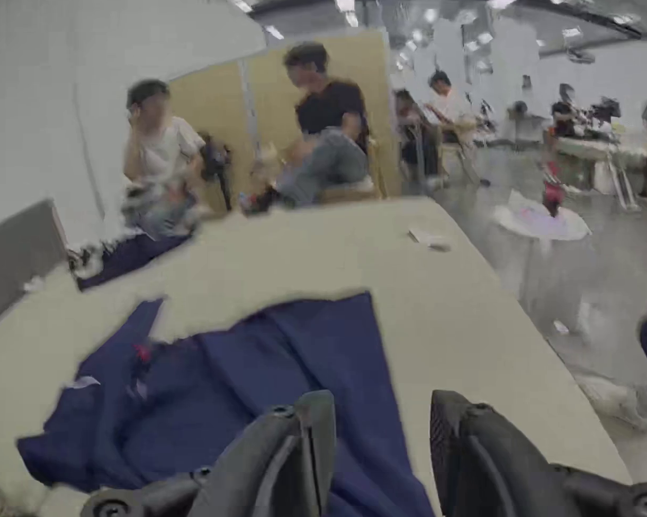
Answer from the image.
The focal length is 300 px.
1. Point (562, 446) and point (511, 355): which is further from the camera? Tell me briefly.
The more distant is point (511, 355).
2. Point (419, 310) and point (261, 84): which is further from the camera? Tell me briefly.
The more distant is point (261, 84).
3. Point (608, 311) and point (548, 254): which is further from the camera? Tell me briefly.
The more distant is point (608, 311).
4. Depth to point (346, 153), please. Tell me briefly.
Approximately 136.0 centimetres.
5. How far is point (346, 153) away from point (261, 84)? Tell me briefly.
Roughly 106.8 centimetres.
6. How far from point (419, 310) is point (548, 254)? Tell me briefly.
My estimate is 51.9 centimetres.
